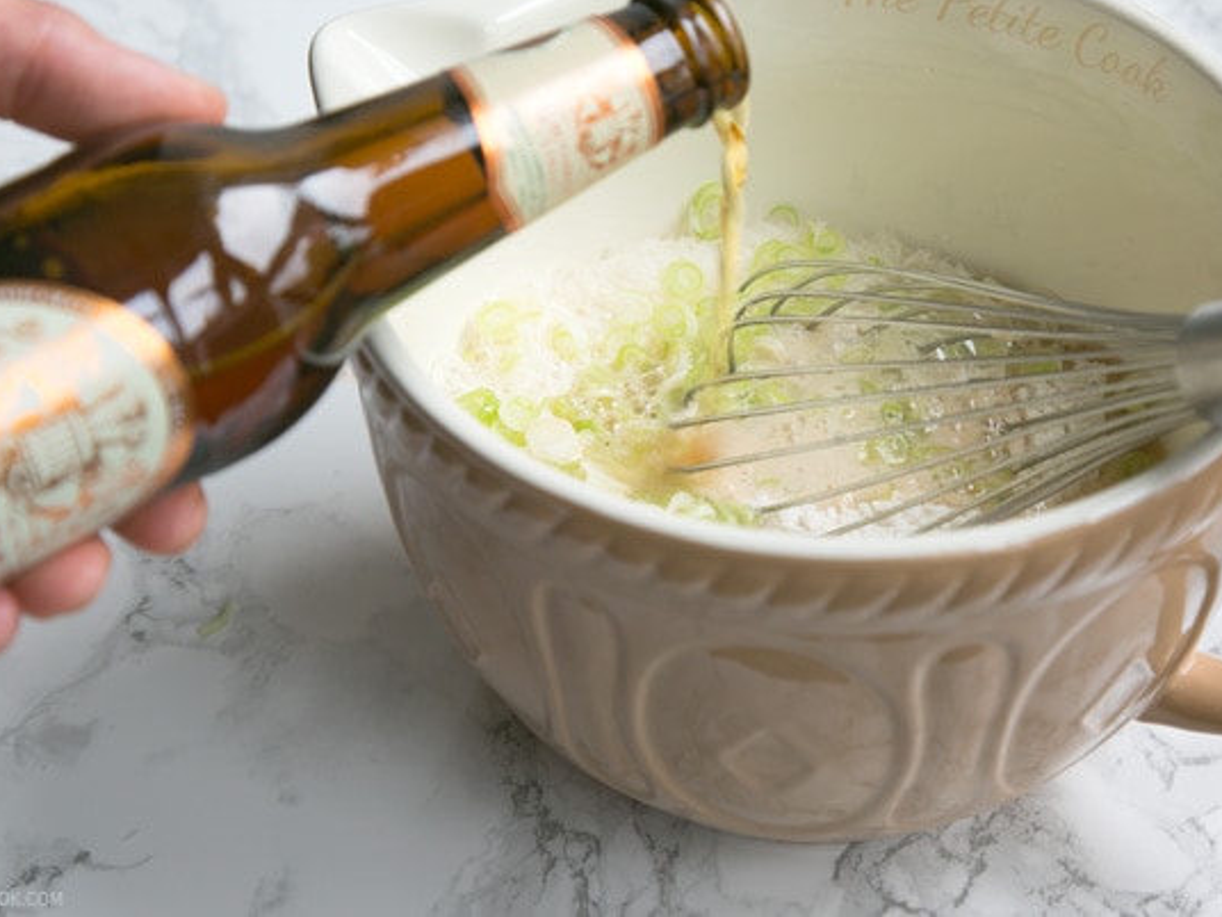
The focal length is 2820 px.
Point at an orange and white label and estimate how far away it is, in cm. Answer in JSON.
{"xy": [559, 115], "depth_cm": 57.4}
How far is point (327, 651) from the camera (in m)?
0.70
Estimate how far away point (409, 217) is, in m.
0.58
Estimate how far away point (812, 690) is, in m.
0.57
